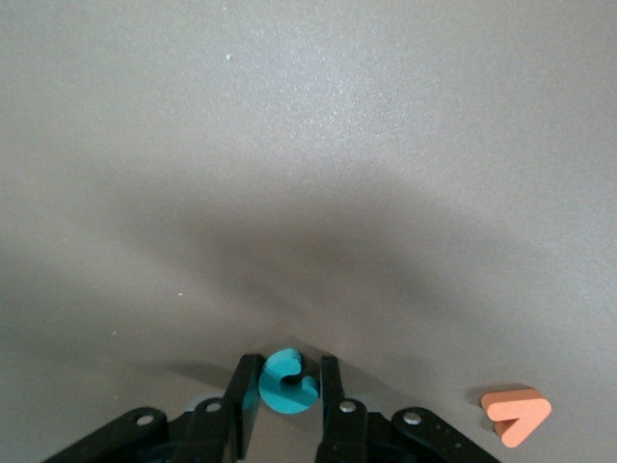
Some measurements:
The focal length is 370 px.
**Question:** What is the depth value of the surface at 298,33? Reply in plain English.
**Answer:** From where the picture was taken, the surface at 298,33 is about 13.1 cm away.

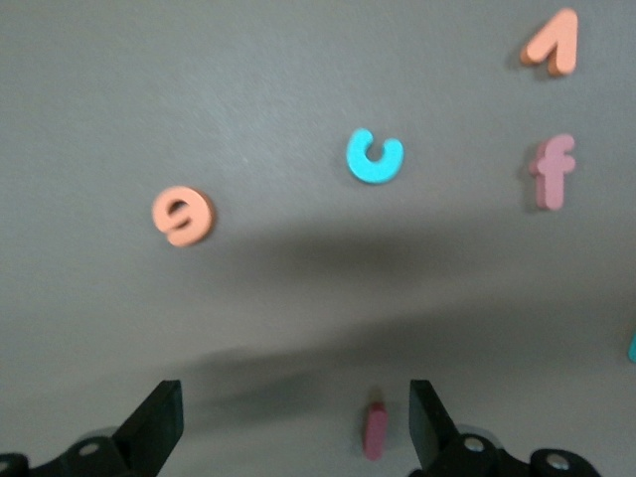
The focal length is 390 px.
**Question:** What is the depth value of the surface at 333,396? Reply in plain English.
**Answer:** From where the picture was taken, the surface at 333,396 is about 19.6 cm away.

